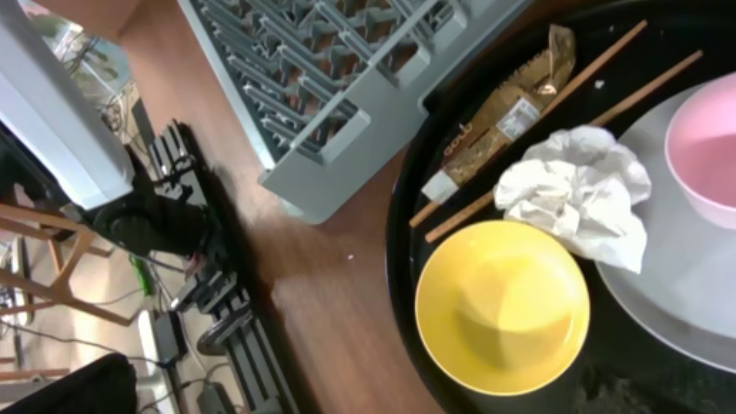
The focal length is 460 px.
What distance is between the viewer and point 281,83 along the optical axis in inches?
21.83

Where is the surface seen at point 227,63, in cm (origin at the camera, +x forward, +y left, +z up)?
(60.5, 18.6, 18.9)

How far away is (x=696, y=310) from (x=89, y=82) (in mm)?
2688

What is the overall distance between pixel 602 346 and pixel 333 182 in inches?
10.25

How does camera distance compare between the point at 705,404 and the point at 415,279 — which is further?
the point at 415,279

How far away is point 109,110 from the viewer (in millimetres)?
2413

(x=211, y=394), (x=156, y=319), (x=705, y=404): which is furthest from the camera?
(x=156, y=319)

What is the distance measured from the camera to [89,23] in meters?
0.819

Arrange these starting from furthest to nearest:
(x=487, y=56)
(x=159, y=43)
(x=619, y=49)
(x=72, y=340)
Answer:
(x=72, y=340) → (x=159, y=43) → (x=487, y=56) → (x=619, y=49)

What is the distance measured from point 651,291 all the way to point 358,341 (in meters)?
0.241

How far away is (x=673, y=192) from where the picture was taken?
1.051ft

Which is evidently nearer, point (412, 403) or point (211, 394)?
point (412, 403)

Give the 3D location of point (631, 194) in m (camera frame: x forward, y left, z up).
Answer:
(0.293, -0.164, 0.008)

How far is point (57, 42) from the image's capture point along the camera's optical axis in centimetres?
214.3

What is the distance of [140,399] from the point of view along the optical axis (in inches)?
66.86

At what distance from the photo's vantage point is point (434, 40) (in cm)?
38.8

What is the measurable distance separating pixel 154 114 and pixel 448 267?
56.8 centimetres

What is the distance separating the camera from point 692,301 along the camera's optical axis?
11.81 inches

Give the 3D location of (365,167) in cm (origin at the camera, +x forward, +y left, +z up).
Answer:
(45.0, 0.2, 3.8)

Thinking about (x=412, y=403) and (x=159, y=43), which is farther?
(x=159, y=43)

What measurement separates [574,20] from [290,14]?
345mm

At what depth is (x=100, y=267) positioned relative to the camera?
213.2cm

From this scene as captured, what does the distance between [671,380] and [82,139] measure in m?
0.462
